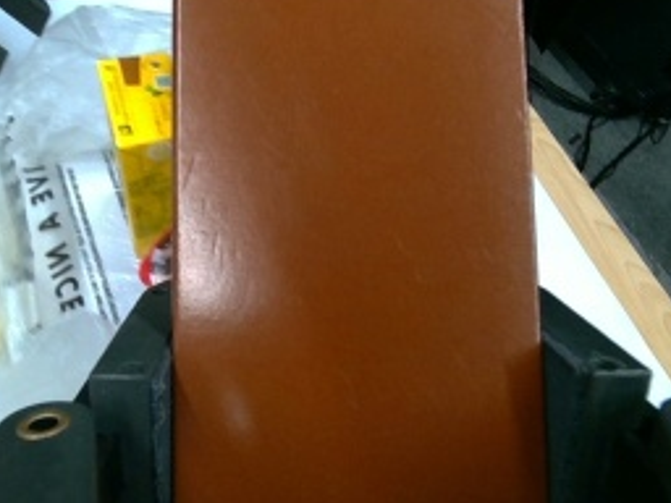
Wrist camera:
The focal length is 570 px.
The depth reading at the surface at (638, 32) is 1.53 meters.
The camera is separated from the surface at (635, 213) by 1.48 meters.
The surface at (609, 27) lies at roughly 1.59 meters from the camera.
